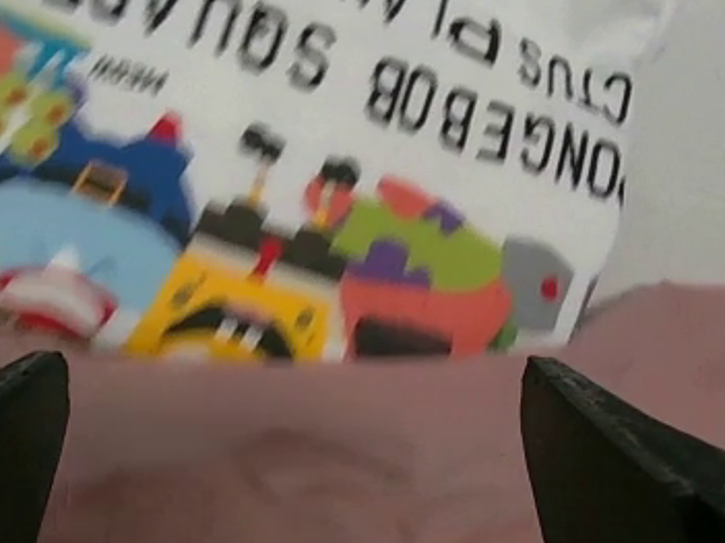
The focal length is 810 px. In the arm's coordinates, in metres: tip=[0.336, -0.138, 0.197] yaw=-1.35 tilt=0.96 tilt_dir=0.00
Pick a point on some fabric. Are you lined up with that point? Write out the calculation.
Fabric: at (222, 79)
Spot straight below the gripper: (205, 351)
Gap right in the picture ≈ 0.004 m
Gap up in the picture ≈ 0.081 m
Picture right, in the arm's axes = (cos(yaw), sin(yaw)) = (cos(-1.35), sin(-1.35)) = (0.219, -0.976)
Picture up, in the arm's axes = (-sin(yaw), cos(yaw)) = (0.976, 0.219)
Move = gap right × picture right + gap up × picture up = 0.004 × (0.219, -0.976) + 0.081 × (0.976, 0.219) = (0.080, 0.014) m
Target = tip + move = (0.336, -0.138) + (0.080, 0.014) = (0.416, -0.124) m
Distance to move = √(0.080² + 0.014²) = 0.081 m
Lined up (within 0.02 m)? 0.081 ≥ 0.02, so no
